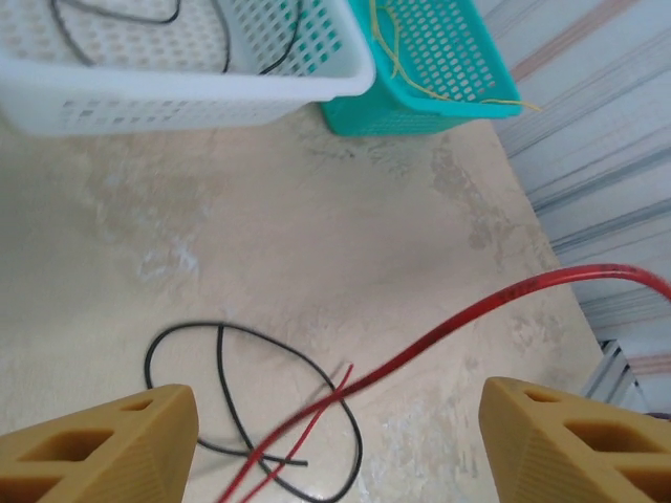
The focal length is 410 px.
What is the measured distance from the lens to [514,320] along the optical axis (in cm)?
50.7

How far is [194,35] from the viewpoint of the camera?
0.35 meters

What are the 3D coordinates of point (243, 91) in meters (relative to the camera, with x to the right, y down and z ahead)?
(-0.049, -0.087, 0.226)

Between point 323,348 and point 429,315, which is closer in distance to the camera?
point 323,348

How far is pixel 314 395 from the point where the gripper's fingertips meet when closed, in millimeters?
225

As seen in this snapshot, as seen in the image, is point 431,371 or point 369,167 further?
point 369,167

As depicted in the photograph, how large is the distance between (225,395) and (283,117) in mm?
254

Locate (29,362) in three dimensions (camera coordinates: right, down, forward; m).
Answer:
(-0.159, 0.060, 0.213)

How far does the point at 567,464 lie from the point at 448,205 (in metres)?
0.47

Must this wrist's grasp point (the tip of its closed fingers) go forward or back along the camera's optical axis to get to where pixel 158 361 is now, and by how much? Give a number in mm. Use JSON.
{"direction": "forward", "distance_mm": 157}

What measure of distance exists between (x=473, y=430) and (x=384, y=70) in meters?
0.34

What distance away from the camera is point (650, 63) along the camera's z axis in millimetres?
573

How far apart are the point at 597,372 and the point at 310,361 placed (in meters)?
0.50

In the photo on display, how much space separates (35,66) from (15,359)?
14.6cm

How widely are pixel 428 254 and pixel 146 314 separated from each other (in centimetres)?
29.8

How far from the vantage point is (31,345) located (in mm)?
216

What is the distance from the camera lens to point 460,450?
0.38m

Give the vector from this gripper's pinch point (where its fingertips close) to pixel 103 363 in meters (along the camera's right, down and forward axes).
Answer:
(-0.132, 0.031, 0.139)

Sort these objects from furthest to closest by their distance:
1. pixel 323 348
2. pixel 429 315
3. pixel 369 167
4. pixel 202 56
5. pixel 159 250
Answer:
pixel 369 167 → pixel 429 315 → pixel 202 56 → pixel 323 348 → pixel 159 250

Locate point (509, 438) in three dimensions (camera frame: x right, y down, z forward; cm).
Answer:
(3.5, 3.7, 8.0)

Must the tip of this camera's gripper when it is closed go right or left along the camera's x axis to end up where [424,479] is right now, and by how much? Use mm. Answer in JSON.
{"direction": "right", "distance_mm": 77}

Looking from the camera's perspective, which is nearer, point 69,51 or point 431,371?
point 69,51

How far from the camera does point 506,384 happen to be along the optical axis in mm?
84

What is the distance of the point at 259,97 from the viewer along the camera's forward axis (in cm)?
23.5

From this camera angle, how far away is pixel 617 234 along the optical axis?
2.102 ft

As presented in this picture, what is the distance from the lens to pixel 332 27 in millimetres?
324

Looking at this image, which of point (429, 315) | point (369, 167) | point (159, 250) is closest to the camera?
point (159, 250)
